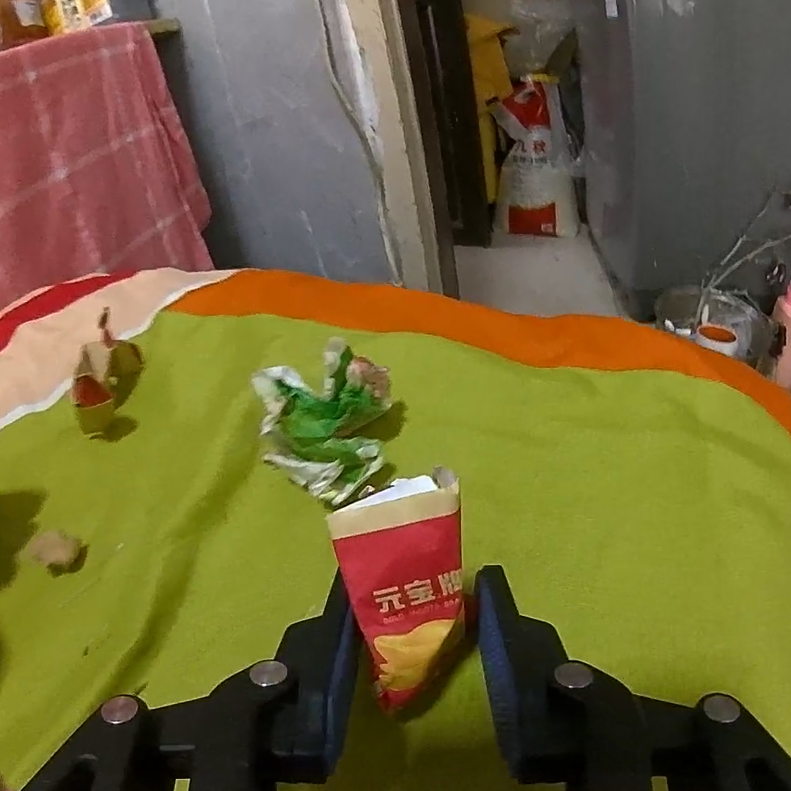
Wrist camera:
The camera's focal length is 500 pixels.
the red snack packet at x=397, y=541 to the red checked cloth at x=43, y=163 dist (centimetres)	45
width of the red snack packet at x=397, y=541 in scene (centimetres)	2
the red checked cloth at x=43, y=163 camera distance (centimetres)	28
